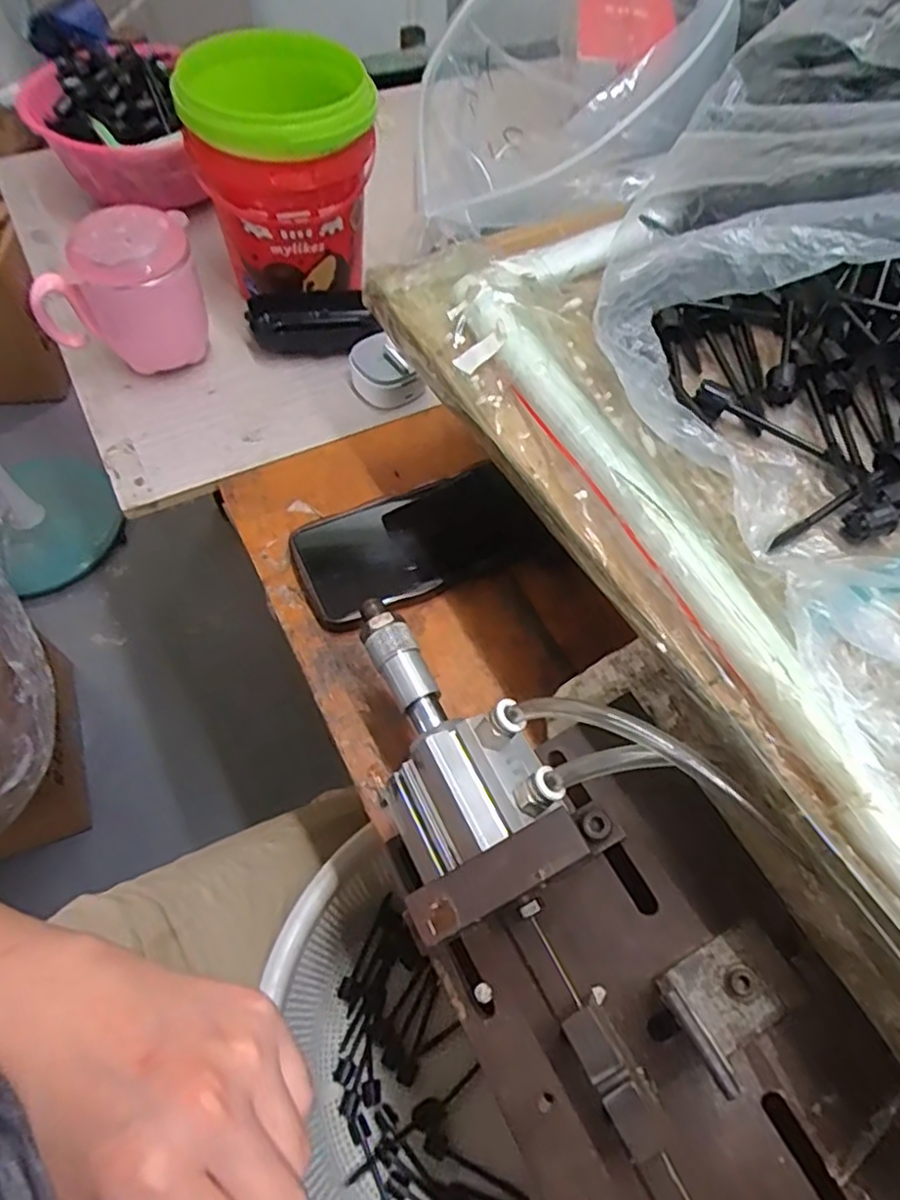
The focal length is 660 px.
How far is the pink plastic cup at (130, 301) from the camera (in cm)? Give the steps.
Edge pixels: (29, 294), (203, 294)
Real span parallel to the image plane: about 12.6 cm
Apparent span = 203 - 29 = 174 px
Depth = focal length * real span / apparent span = 660 * 12.6 / 174 = 47.8 cm
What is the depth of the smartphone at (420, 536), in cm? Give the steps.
Edge pixels: (301, 588), (524, 501)
Real span parallel to the image plane: about 15.7 cm
Apparent span = sqrt((524 - 301)^2 + (588 - 501)^2) = 239 px
Depth = focal length * real span / apparent span = 660 * 15.7 / 239 = 43.4 cm
